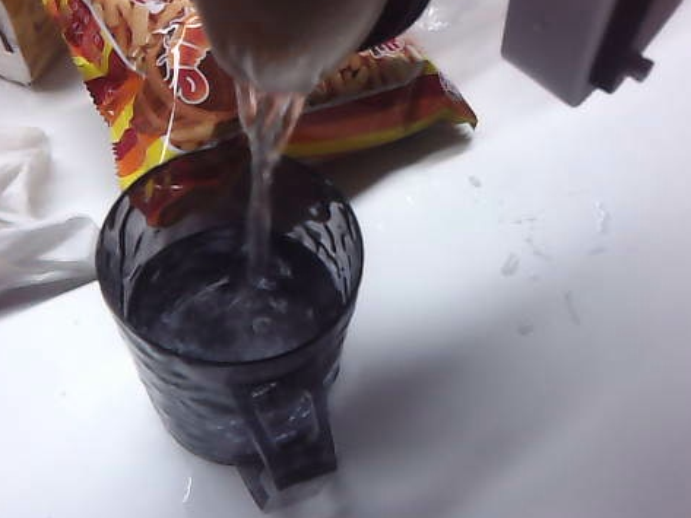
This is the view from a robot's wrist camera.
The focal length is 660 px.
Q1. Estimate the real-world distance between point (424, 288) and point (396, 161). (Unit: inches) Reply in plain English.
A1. It's about 3.0 in.

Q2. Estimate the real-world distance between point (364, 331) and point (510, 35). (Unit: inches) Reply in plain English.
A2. It's about 6.6 in.

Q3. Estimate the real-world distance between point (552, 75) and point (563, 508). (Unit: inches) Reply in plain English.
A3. It's about 7.2 in.

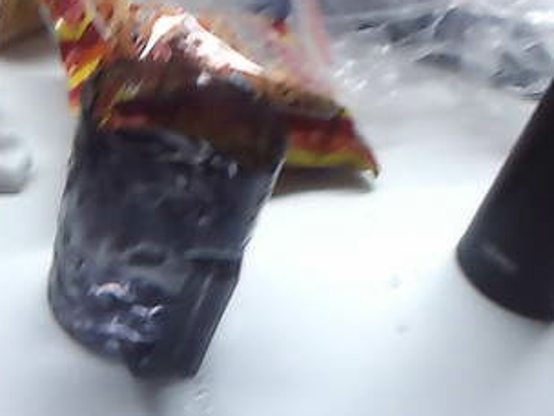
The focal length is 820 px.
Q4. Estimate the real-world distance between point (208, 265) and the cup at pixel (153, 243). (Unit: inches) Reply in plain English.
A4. It's about 0.9 in.

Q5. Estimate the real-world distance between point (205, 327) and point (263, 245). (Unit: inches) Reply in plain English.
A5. It's about 3.7 in.

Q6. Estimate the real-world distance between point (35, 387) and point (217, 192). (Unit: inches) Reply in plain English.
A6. It's about 4.0 in.

